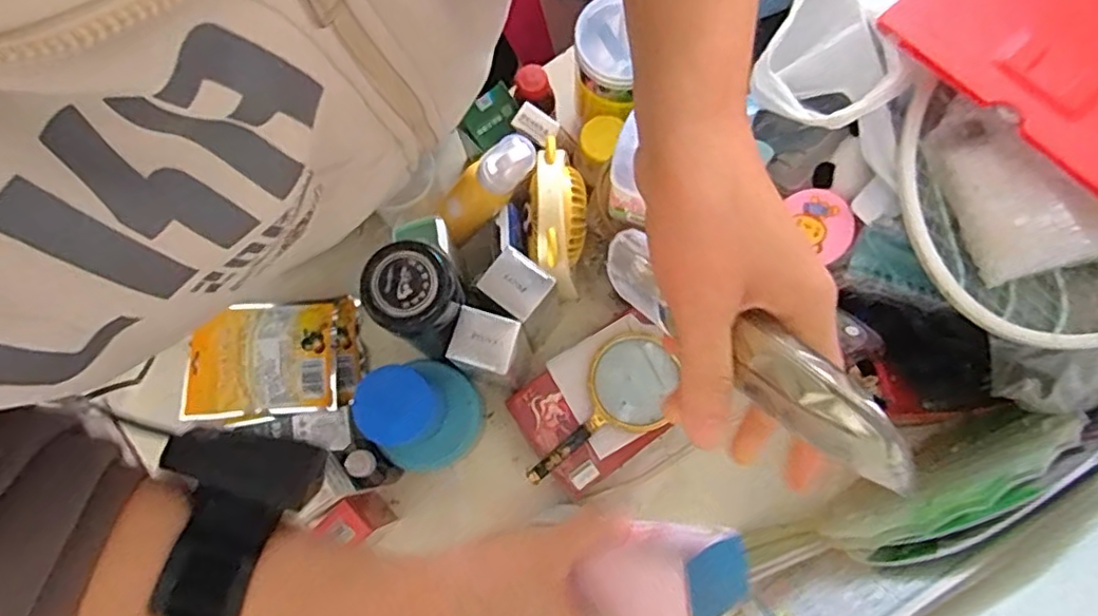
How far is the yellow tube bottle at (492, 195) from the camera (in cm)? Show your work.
Opposite edges: (532, 142), (446, 227)
Actual span ≈ 10.3 cm
Span in pixels = √((532 - 446)² + (227 - 142)²) = 121 px
Focal length ≈ 650 px
Distance from the camera = focal length × actual span / span in pixels = 650 × 10.3 / 121 = 55.3 cm
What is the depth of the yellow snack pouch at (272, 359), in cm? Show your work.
Opposite edges: (186, 369), (366, 356)
Actual span ≈ 17.8 cm
Span in pixels = √((366 - 186)² + (369 - 356)²) = 180 px
Distance from the camera = focal length × actual span / span in pixels = 650 × 17.8 / 180 = 64.3 cm
